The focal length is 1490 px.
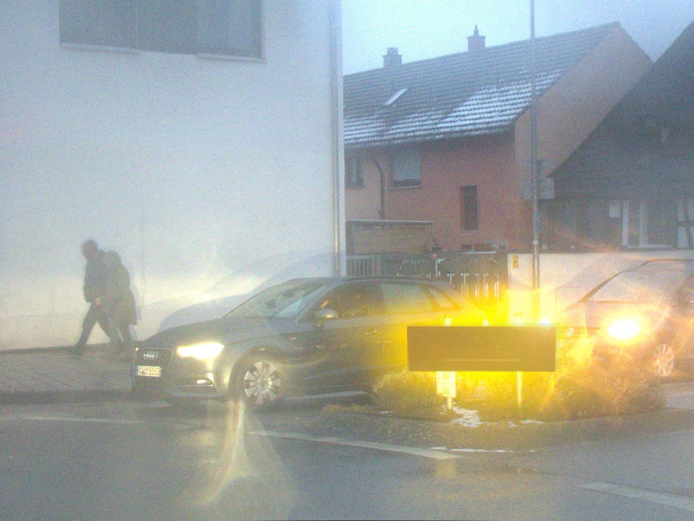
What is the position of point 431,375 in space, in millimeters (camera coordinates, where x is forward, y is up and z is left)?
(13032, -1002, -742)

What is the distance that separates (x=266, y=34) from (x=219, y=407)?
36.7ft

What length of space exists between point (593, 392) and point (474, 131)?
119 feet

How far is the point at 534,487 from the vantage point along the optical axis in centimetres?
996

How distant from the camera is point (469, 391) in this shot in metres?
14.5

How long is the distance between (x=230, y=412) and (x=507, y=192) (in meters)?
34.1

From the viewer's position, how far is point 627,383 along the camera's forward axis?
43.1ft

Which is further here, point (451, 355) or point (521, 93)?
point (521, 93)

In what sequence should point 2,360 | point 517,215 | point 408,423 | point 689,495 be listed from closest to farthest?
point 689,495, point 408,423, point 2,360, point 517,215

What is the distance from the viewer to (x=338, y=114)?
2573 cm

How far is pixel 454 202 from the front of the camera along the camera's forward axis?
5113 cm

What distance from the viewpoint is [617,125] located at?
4613 centimetres

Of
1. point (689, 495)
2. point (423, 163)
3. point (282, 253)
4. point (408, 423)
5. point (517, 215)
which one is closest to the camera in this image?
point (689, 495)

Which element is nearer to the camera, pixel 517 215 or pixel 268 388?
pixel 268 388

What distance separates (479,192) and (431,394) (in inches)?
1469

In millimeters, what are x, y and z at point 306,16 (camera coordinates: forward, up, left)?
(25328, 4130, 699)

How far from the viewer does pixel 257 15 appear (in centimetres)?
2489

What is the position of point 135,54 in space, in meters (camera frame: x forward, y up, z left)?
(23.20, 3.19, 3.30)

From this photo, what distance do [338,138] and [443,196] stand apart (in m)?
26.0

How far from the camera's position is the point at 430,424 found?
1290 cm

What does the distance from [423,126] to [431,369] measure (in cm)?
4064

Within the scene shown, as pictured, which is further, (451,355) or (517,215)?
(517,215)

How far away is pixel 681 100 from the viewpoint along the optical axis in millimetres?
43832
